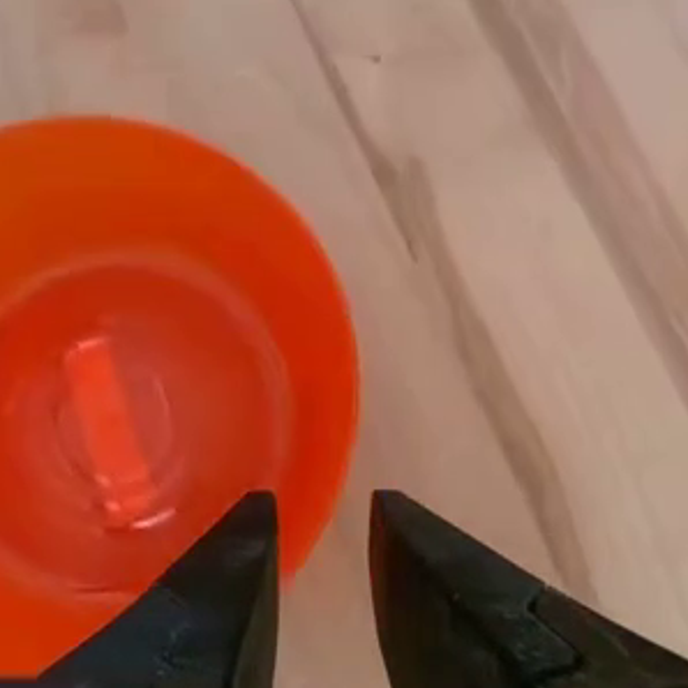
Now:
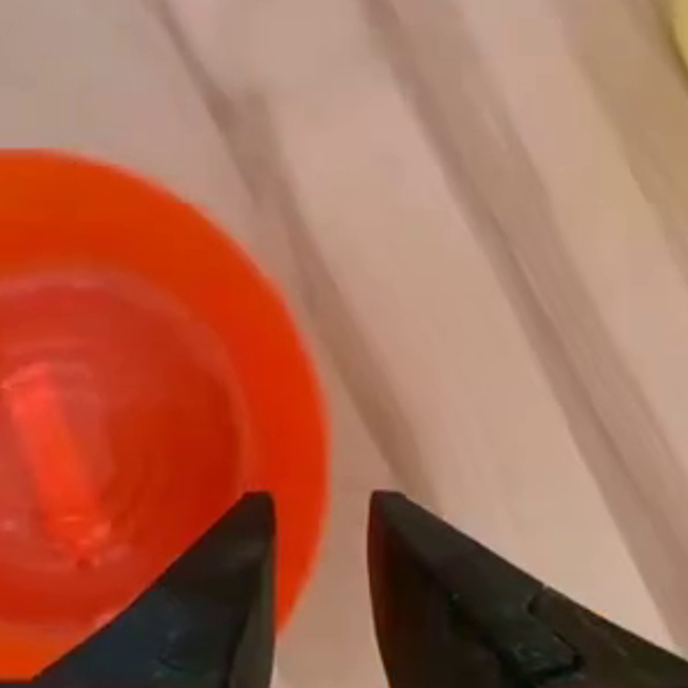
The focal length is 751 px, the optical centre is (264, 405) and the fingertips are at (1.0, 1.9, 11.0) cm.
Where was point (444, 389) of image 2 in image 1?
[594, 438]
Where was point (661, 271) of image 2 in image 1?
out of view
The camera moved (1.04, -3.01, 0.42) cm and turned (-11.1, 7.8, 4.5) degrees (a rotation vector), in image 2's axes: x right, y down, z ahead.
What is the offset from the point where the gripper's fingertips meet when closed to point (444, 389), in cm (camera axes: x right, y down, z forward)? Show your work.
In image 1: (594, 438)
Lens distortion: small
Corrected for the turn = (594, 438) rotated by (11.1, -7.8, -4.5) degrees = (477, 272)
Parallax in y = 272 - 389 = -117 px
Pixels from centre = 272 - 405 = -133 px
Depth = (focal length * move down - pixels from centre * move ahead) / parallax = (751 * (-3.01) - (-133) * 0.42) / (-117) = (-2260.51 - (-55.86)) / (-117) = -2204.65 / (-117) = 18.8 cm
Right of the camera = (x - centre x) * depth / focal length = (444 - 264) * 18.8 / 751 = 4.5 cm
Down from the camera = (y - centre y) * depth / focal length = (389 - 405) * 18.8 / 751 = -0.4 cm
Offset = (right, down, depth) - fingertips = (4.5, -0.4, 18.8) - (1.0, 1.9, 11.0) = (3.5, -2.3, 7.8) cm
Between the fingers? no
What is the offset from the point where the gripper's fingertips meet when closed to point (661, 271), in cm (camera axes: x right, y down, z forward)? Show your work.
In image 1: out of view, so can't triangulate
Depth ≈ 19.8 cm
Right of the camera = (x - centre x) * depth / focal length = (661 - 264) * 19.8 / 751 = 10.5 cm
Down from the camera = (y - centre y) * depth / focal length = (271 - 405) * 19.8 / 751 = -3.5 cm
Offset = (right, down, depth) - fingertips = (10.5, -3.5, 19.8) - (1.0, 1.9, 11.0) = (9.5, -5.4, 8.8) cm
Between the fingers? no
